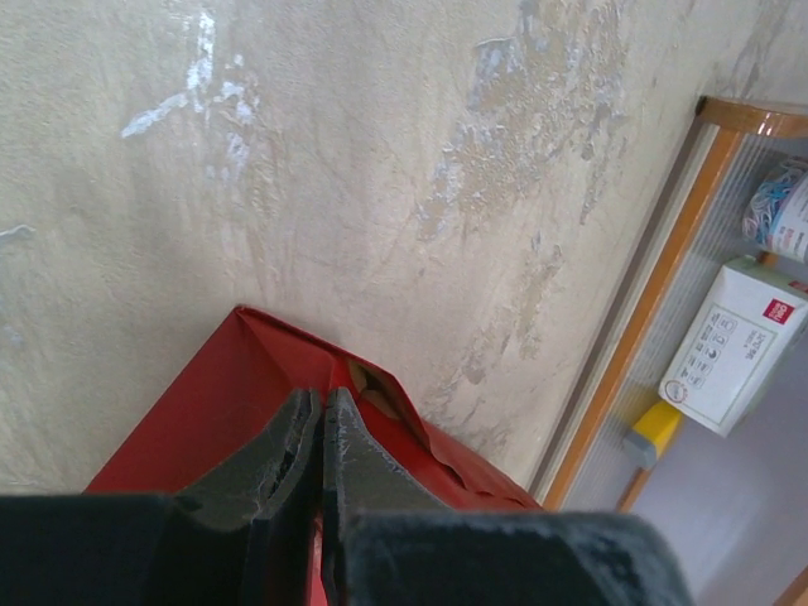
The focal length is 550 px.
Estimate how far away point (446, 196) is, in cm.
20.5
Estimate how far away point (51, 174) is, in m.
0.13
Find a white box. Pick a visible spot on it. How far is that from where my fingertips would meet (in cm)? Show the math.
Where the fingertips would meet: at (324, 396), depth: about 14.8 cm
White box: at (761, 306), depth: about 34.3 cm
Ahead = object depth - fingertip depth = 34.3 - 14.8 = 19.5 cm
Right of the fingertips: about 26.9 cm
Down from the fingertips: about -2.6 cm
Total distance = sqrt(ahead^2 + right^2 + down^2) = sqrt(19.5^2 + 26.9^2 + (-2.6)^2) = 33.3 cm
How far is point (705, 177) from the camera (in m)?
0.27
